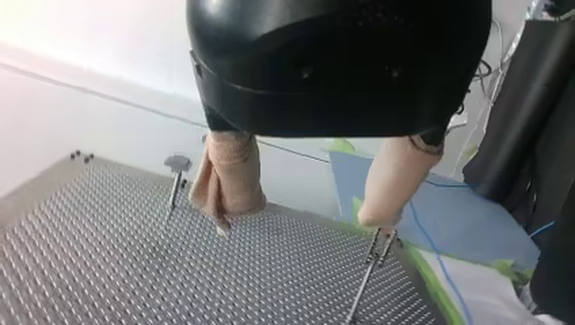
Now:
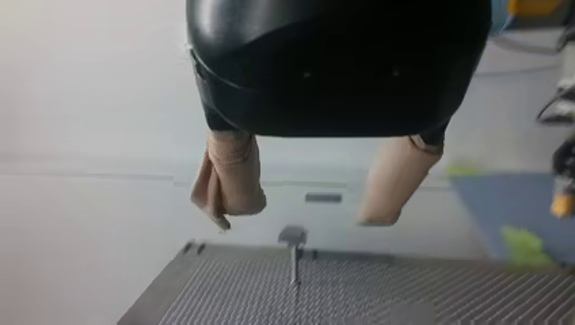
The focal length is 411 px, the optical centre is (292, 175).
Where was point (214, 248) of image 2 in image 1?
[101, 160]
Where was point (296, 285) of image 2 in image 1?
[171, 207]
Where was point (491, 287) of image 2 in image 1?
[329, 237]
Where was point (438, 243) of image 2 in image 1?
[306, 203]
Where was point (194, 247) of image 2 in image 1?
[82, 155]
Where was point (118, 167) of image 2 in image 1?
[10, 61]
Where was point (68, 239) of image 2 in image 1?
out of view
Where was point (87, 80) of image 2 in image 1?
out of view
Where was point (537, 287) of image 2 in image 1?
[362, 244]
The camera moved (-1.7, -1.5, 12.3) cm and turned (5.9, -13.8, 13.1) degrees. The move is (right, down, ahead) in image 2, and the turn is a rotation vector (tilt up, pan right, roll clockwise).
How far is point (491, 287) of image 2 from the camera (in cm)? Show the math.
Match in image 1: (329, 237)
Lens distortion: small
With the camera's turn undone = (329, 237) rotated by (-5.9, 13.8, -13.1) degrees = (454, 263)
Shift in x = 454 - 491 = -37 px
Pixels from centre = 454 - 292 = 162 px
Depth = (focal length * move right - pixels from centre * move ahead) / shift = (411 * (-1.7) - 162 * 12.3) / (-37) = (-698.7 - 1992.6) / (-37) = -2691.3 / (-37) = 72.7 cm
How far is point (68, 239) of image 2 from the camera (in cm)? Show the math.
Match in image 1: out of view, so can't triangulate
Estimated depth ~ 135.8 cm
